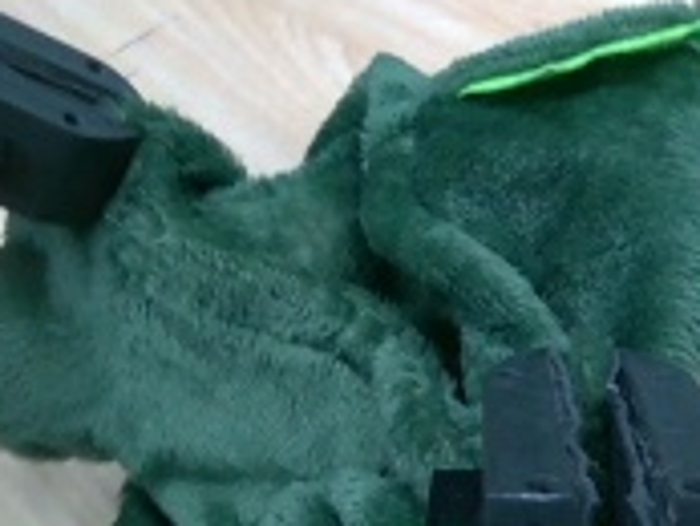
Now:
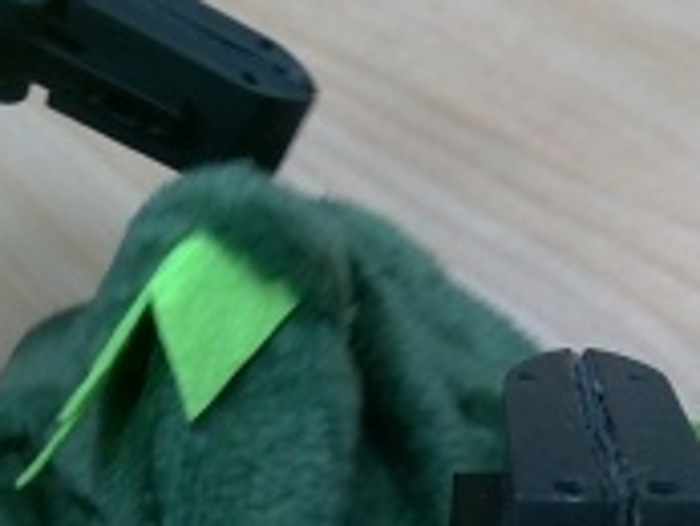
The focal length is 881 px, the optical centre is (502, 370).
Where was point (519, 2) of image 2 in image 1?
hidden
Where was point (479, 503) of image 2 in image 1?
on the gripper
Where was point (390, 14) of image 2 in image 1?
hidden
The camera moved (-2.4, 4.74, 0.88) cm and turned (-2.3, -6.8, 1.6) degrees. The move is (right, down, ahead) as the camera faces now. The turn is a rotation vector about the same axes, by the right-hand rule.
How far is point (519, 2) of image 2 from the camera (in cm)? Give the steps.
Same point in image 1: hidden, so can't triangulate
Estimated depth: about 27.9 cm
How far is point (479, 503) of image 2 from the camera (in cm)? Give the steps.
Same point in image 1: it moves with the camera, so can't triangulate
Estimated depth: about 8.7 cm
